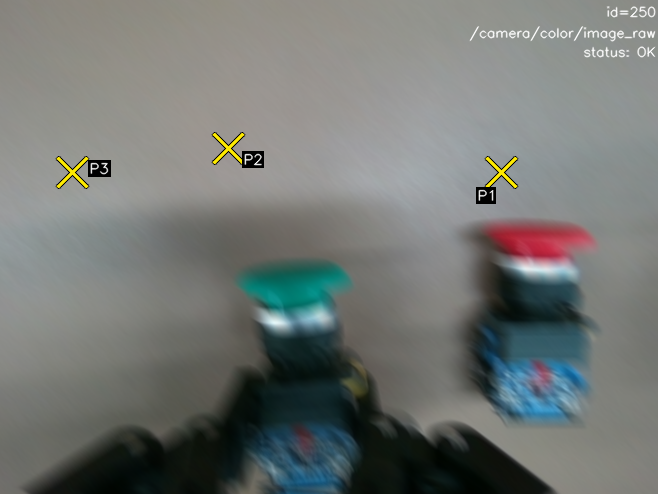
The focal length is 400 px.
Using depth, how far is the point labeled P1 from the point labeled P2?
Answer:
approx 12.2 cm
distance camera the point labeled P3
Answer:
The camera is 18.0 cm from the point labeled P3.
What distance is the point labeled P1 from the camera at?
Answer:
Approximately 17.6 cm.
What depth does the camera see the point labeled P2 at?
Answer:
The depth is 17.7 cm.
